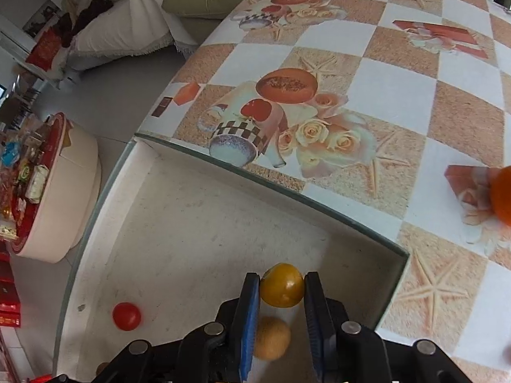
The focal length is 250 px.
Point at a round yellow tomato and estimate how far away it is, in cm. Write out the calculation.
Location: (283, 284)
Edges: (281, 263), (281, 307)
Size in the image = 307 - 263 = 44 px
Physical size ≈ 2.1 cm
Depth = focal length · physical size / size in the image = 250 · 2.1 / 44 = 11.9 cm
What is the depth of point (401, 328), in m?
0.123
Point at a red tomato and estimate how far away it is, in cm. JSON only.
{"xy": [126, 316], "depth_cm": 14.5}
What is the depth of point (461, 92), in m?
0.143
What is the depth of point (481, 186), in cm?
12.7
